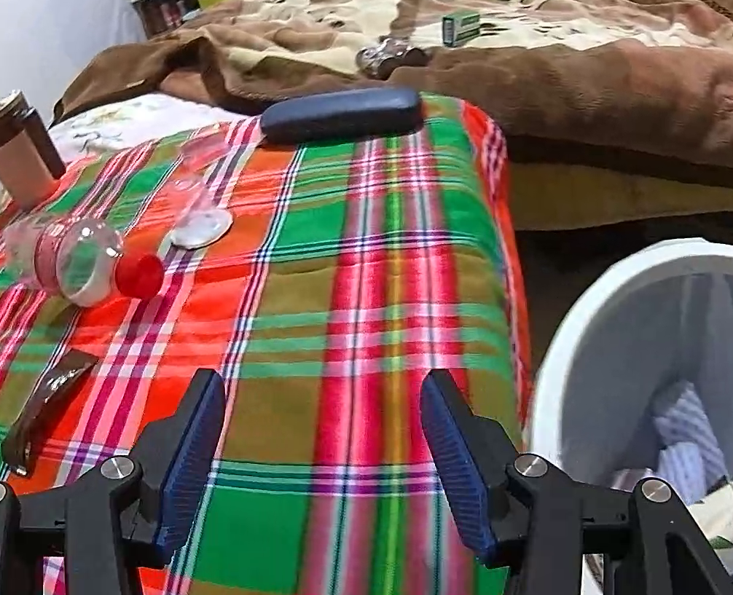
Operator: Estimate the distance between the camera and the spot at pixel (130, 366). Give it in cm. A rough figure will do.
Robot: 22 cm.
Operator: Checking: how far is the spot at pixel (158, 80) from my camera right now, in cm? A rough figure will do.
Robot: 79 cm.
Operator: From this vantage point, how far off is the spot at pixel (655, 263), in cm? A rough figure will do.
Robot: 21 cm.
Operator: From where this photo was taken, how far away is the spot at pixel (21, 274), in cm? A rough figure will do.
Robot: 25 cm.
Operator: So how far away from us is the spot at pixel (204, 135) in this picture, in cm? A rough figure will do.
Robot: 43 cm.
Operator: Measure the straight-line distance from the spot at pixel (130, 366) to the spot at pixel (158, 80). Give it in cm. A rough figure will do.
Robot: 81 cm.
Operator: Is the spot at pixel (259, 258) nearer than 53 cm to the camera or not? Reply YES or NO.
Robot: YES.
